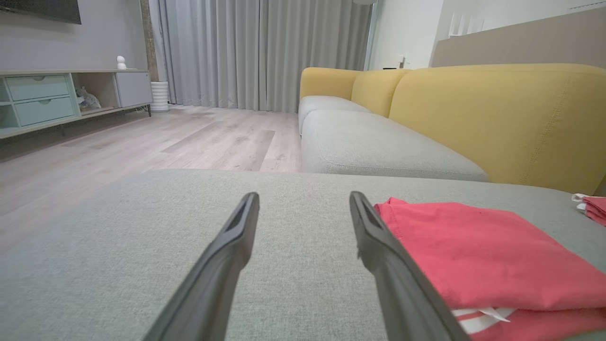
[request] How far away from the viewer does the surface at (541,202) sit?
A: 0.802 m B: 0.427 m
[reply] B
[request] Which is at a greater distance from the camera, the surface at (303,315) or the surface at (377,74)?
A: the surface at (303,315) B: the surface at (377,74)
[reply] B
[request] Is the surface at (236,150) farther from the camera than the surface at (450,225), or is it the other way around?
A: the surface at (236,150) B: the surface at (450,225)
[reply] A
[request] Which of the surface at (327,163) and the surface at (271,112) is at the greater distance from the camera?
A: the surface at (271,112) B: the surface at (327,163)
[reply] A
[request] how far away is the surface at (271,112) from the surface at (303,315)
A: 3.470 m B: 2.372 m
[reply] A
